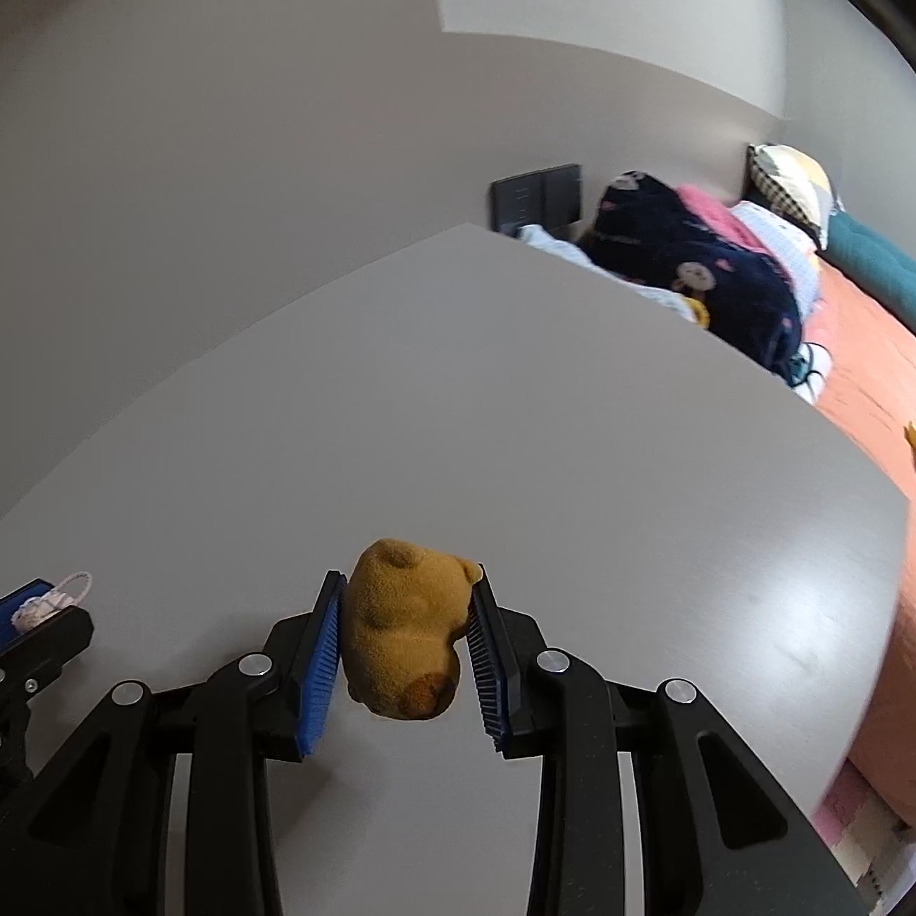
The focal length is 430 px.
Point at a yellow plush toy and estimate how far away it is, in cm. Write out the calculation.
Position in the image: (406, 599)
Edges: (341, 617), (454, 642)
Size in pixels = √((454 - 341)² + (642 - 617)²) = 116 px
Physical size ≈ 2.7 cm
Distance from the camera = focal length · physical size / size in pixels = 430 · 2.7 / 116 = 10.0 cm
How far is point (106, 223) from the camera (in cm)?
20.6
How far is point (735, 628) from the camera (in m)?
0.15
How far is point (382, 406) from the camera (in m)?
0.26
